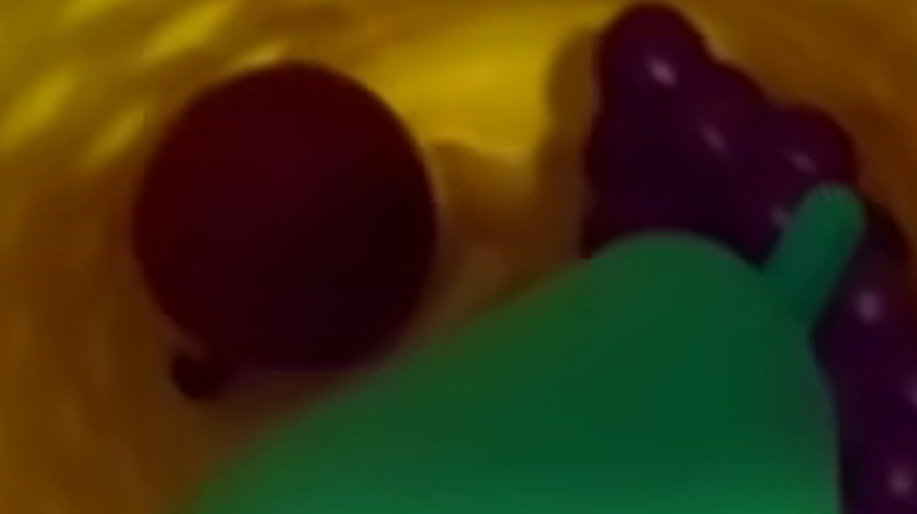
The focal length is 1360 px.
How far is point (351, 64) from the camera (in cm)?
22.6
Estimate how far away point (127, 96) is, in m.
0.207
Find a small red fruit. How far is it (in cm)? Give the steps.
Position in the image: (281, 218)
Opposite edges: (251, 71), (317, 368)
Size in pixels = √((317 - 251)² + (368 - 71)²) = 304 px
Physical size ≈ 4.9 cm
Distance from the camera = focal length × physical size / size in pixels = 1360 × 4.9 / 304 = 21.9 cm
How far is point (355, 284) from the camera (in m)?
0.217
